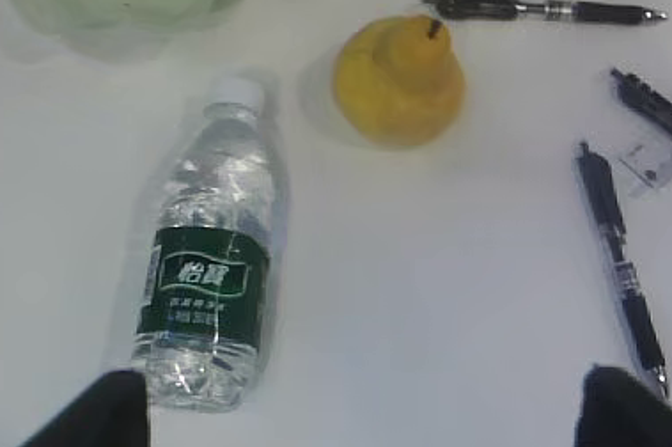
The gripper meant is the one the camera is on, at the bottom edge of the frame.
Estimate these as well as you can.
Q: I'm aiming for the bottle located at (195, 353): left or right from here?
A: left
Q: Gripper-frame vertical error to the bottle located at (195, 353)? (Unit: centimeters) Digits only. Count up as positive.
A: -14.3
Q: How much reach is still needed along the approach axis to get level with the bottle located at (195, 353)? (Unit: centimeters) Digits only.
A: 25.8
